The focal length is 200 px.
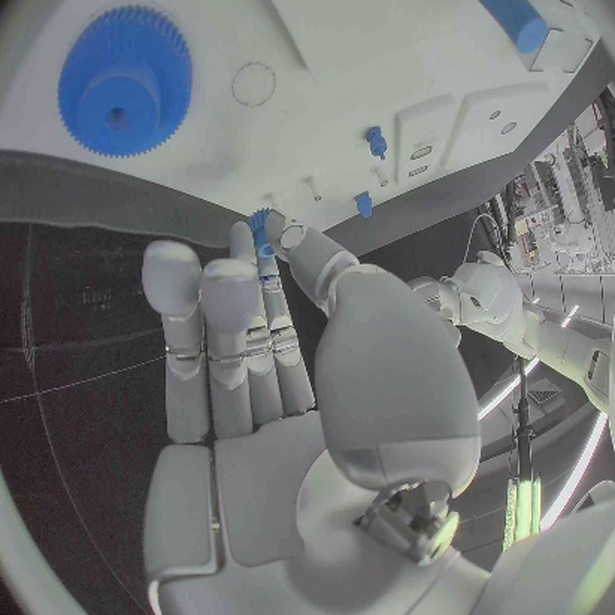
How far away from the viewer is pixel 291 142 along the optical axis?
0.13 meters

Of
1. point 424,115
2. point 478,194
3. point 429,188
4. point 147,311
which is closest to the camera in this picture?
point 424,115

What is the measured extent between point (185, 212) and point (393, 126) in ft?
0.63

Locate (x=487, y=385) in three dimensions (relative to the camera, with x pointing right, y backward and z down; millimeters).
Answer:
(1276, -1040, 474)

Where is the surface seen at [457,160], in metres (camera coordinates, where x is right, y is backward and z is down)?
(0.193, -0.185, -0.152)

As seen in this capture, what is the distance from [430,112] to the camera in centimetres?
10.8

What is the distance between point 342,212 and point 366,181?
0.249 ft

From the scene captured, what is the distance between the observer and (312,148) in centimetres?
13.9

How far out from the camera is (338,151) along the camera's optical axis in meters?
0.15

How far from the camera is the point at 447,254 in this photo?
0.62m

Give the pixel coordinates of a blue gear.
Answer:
[124, 82]

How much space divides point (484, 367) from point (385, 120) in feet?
5.00

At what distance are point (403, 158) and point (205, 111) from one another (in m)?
0.18

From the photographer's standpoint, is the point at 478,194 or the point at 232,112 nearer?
the point at 232,112

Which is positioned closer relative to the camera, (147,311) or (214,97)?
(214,97)

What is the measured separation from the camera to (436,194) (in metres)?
0.31

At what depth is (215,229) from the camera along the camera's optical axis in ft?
0.68

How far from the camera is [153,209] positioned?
13.2 cm
